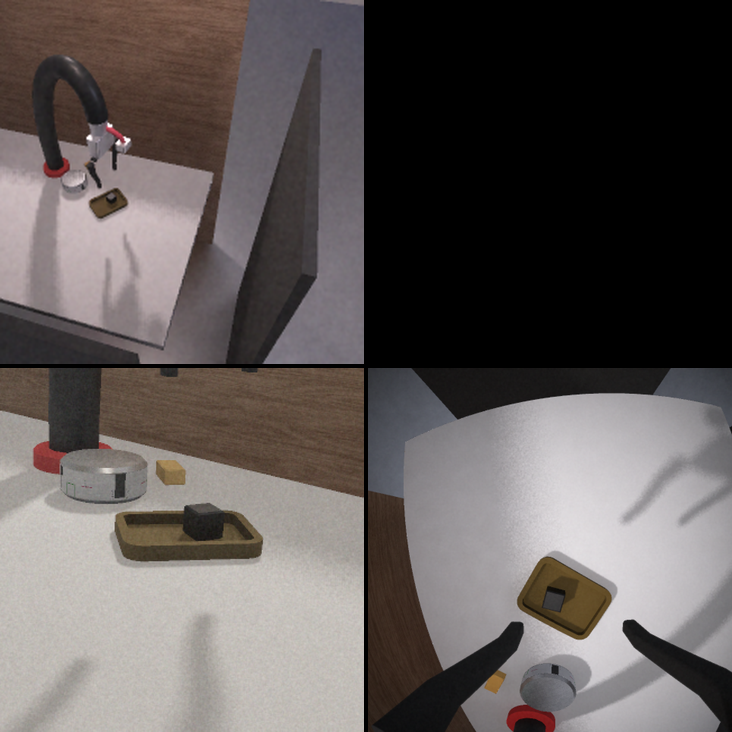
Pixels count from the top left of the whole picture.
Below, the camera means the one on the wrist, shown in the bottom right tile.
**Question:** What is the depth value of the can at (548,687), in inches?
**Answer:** The scene depth at the can at (548,687) is 9.9 inches.

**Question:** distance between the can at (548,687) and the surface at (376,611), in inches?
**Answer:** distance from the can at (548,687) to the surface at (376,611) is roughly 19.5 inches

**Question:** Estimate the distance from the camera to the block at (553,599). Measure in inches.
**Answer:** The image puts the block at (553,599) at a depth of 9.8 inches.

